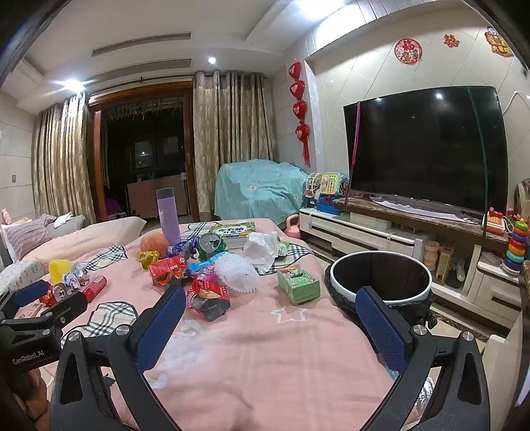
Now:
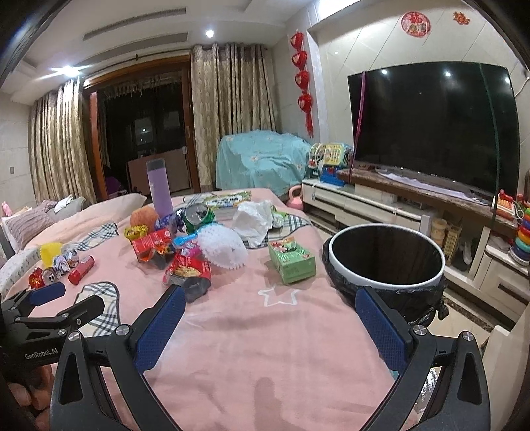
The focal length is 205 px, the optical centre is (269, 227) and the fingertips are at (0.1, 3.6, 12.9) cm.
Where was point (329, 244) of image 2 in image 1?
[330, 269]
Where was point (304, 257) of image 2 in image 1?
[310, 281]
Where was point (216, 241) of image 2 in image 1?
[233, 268]
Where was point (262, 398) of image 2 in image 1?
[282, 396]
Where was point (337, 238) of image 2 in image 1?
[337, 264]
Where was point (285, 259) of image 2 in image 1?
[294, 283]
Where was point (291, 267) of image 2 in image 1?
[299, 290]
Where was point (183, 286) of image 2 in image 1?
[201, 307]
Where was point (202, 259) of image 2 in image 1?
[219, 284]
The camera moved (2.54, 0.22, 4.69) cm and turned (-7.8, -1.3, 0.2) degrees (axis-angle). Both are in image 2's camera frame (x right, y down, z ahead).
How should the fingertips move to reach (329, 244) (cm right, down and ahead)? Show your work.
In image 1: (330, 269)
Lens distortion: small
With the camera's turn undone = (330, 269) rotated by (7.8, 1.3, -0.2) degrees = (334, 241)
Shift in x = 334 − 329 = 5 px, too small to triangulate
Depth ≈ 32.3 cm
Right of the camera ≈ 9.8 cm
Down from the camera ≈ 2.7 cm
Offset = (right, down, depth) − fingertips = (9.8, 2.7, 32.3) − (0.1, 3.6, 12.9) = (9.7, -0.9, 19.4) cm
Between the fingers? no
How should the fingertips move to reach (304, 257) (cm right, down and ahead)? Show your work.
In image 1: (310, 281)
Lens distortion: too large to triangulate
Depth ≈ 27.5 cm
Right of the camera ≈ 4.9 cm
Down from the camera ≈ 4.1 cm
Offset = (right, down, depth) − fingertips = (4.9, 4.1, 27.5) − (0.1, 3.6, 12.9) = (4.8, 0.5, 14.6) cm
Between the fingers? no
